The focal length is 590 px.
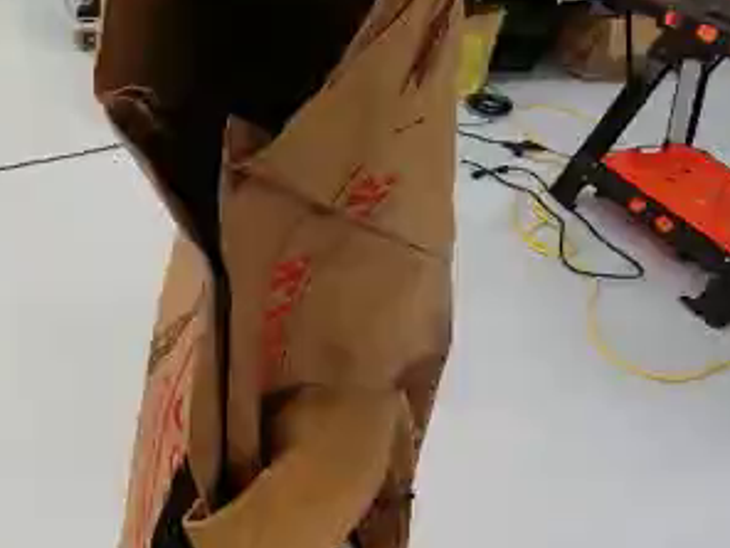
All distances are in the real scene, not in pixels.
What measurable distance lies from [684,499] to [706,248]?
2.534 ft

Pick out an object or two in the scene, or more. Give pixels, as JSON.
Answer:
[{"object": "grocery bag", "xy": [353, 257]}]

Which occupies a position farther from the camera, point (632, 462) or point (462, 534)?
point (632, 462)

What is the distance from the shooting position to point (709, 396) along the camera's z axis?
146.4cm

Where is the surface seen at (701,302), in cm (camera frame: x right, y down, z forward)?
(84.1, 8.3, 169.2)

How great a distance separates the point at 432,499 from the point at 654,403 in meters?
0.600

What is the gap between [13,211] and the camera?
165.7cm

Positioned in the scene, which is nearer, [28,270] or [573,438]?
[573,438]

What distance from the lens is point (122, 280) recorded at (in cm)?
148.3

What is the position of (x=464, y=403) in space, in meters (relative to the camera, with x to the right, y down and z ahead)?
(0.211, 0.285, 1.329)

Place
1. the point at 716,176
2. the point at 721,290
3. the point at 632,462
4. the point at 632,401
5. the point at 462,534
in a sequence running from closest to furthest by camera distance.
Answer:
the point at 462,534 < the point at 632,462 < the point at 632,401 < the point at 721,290 < the point at 716,176

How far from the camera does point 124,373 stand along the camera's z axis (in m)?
1.234

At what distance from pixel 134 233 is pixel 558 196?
4.472 ft

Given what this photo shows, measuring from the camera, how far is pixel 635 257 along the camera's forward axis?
189.1 centimetres

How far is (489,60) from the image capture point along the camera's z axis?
120.51 inches

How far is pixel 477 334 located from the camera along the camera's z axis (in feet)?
5.001

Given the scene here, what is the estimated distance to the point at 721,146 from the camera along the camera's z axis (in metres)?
2.632

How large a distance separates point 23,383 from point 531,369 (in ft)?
3.800
